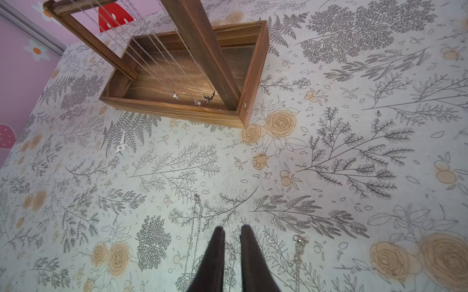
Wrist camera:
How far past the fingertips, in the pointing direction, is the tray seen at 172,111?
17.6 cm
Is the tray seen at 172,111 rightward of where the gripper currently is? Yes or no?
no
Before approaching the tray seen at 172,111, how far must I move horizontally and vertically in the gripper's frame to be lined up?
9.1 cm to the left and 2.1 cm up
